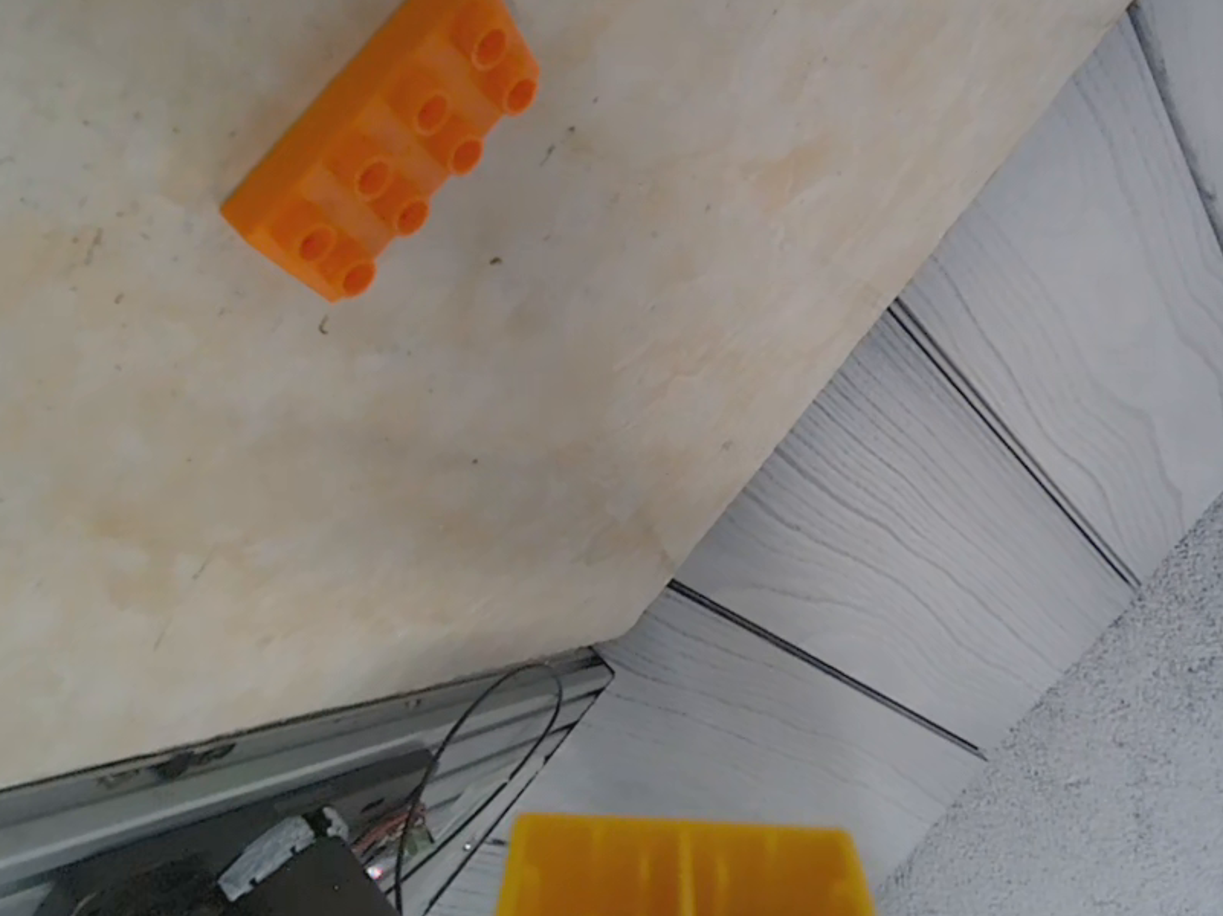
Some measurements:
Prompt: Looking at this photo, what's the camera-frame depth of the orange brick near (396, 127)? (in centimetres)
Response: 19.5

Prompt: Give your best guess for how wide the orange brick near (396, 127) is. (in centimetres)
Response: 3.1

